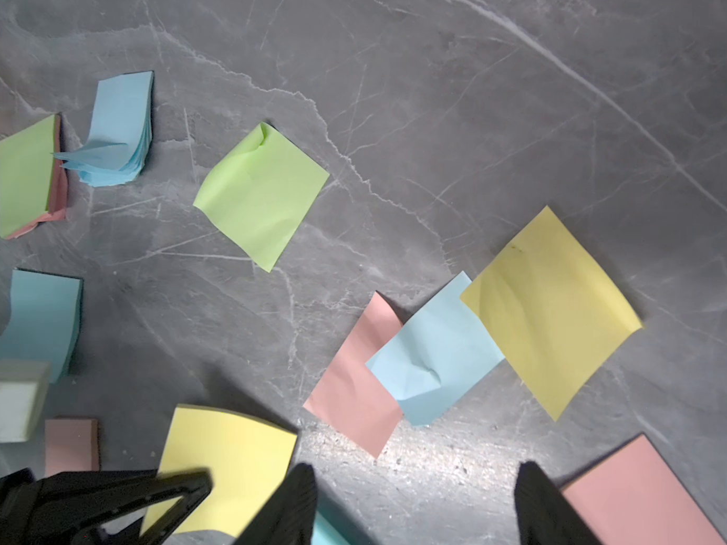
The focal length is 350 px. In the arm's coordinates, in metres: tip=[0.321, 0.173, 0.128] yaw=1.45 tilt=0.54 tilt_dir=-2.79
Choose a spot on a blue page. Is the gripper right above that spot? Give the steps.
Blue page: at (439, 356)
Spot straight below the gripper: (459, 377)
Offset right in the picture: about -0.011 m
Offset up in the picture: about 0.012 m
Picture right, in the arm's axes = (cos(yaw), sin(yaw)) = (cos(1.45), sin(1.45)) = (0.121, 0.993)
Picture up, in the arm's axes = (-sin(yaw), cos(yaw)) = (-0.993, 0.121)
Move = offset right * picture right + offset up * picture up = -0.011 * (0.121, 0.993) + 0.012 * (-0.993, 0.121) = (-0.013, -0.009) m
New position = tip + move = (0.321, 0.173) + (-0.013, -0.009) = (0.308, 0.164) m
Distance to move = sqrt((-0.013)^2 + (-0.009)^2) = 0.016 m
Lined up (within 0.02 m)? 0.016 < 0.02, so yes
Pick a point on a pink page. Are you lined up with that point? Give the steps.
Pink page: at (629, 498)
Spot straight below the gripper: (459, 377)
Offset right in the picture: about 0.088 m
Offset up in the picture: about -0.055 m
Picture right, in the arm's axes = (cos(yaw), sin(yaw)) = (cos(1.45), sin(1.45)) = (0.121, 0.993)
Picture up, in the arm's axes = (-sin(yaw), cos(yaw)) = (-0.993, 0.121)
Move = offset right * picture right + offset up * picture up = 0.088 * (0.121, 0.993) + (-0.055) * (-0.993, 0.121) = (0.065, 0.081) m
New position = tip + move = (0.321, 0.173) + (0.065, 0.081) = (0.386, 0.254) m
Distance to move = sqrt(0.065^2 + 0.081^2) = 0.104 m
Lined up (within 0.02 m)? 0.104 >= 0.02, so no
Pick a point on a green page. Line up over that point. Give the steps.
Green page: at (258, 194)
Spot straight below the gripper: (459, 377)
Offset right in the picture: about -0.135 m
Offset up in the picture: about 0.108 m
Picture right, in the arm's axes = (cos(yaw), sin(yaw)) = (cos(1.45), sin(1.45)) = (0.121, 0.993)
Picture up, in the arm's axes = (-sin(yaw), cos(yaw)) = (-0.993, 0.121)
Move = offset right * picture right + offset up * picture up = -0.135 * (0.121, 0.993) + 0.108 * (-0.993, 0.121) = (-0.124, -0.121) m
New position = tip + move = (0.321, 0.173) + (-0.124, -0.121) = (0.197, 0.052) m
Distance to move = sqrt((-0.124)^2 + (-0.121)^2) = 0.173 m
Already lined up (within 0.02 m)? 0.173 >= 0.02, so no
